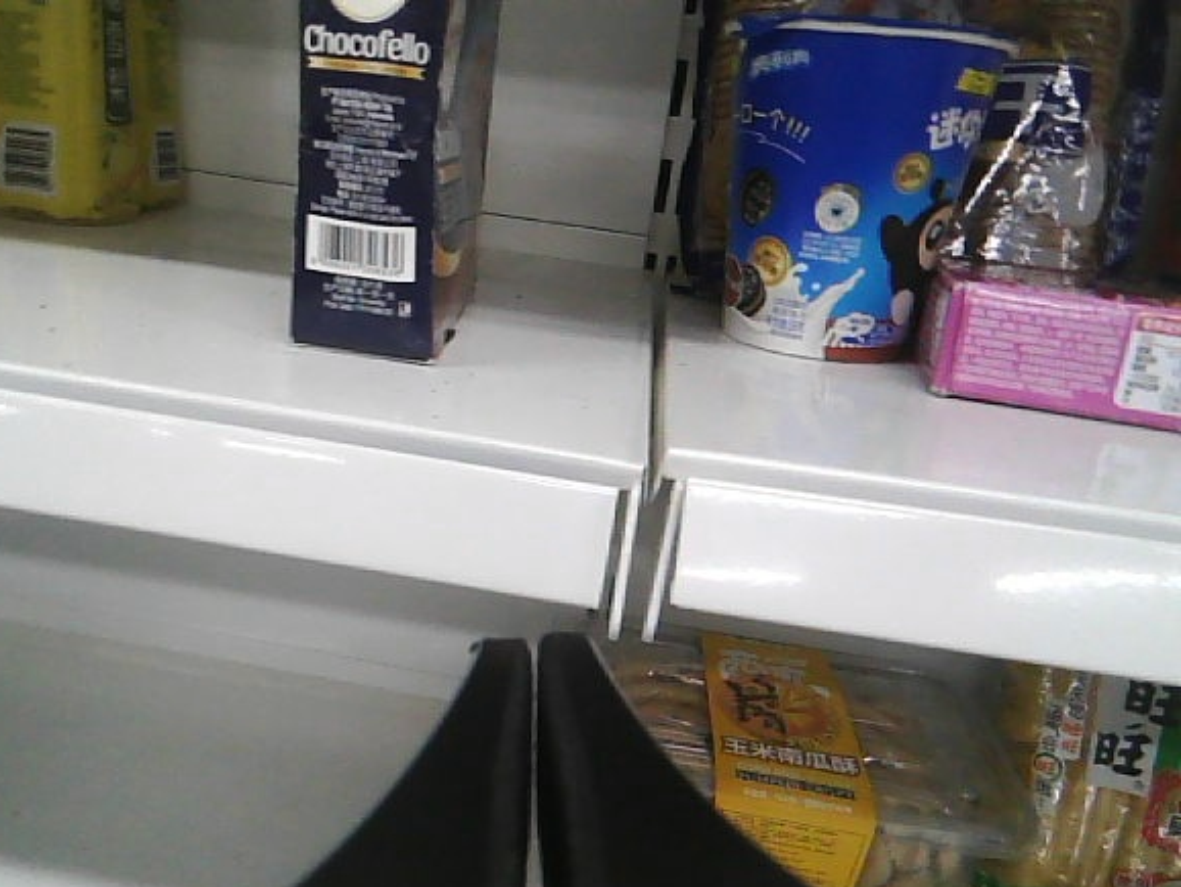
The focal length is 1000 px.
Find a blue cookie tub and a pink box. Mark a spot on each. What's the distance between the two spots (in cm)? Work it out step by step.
Blue cookie tub: at (853, 184), depth ~ 33.0 cm
Pink box: at (1059, 338), depth ~ 29.5 cm
Offset across the image ~ 7.3 cm
Depth offset = 33.0 - 29.5 = 3.5 cm
Straight-line distance = sqrt(offset across the image**2 + depth offset**2) = sqrt(7.3**2 + 3.5**2) = 8.1 cm
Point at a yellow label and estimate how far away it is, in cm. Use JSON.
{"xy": [793, 767], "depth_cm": 48.0}
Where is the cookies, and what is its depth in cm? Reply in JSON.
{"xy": [381, 172], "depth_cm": 27.5}
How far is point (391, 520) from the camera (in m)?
0.234
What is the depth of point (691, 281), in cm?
47.0
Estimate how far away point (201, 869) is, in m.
0.506
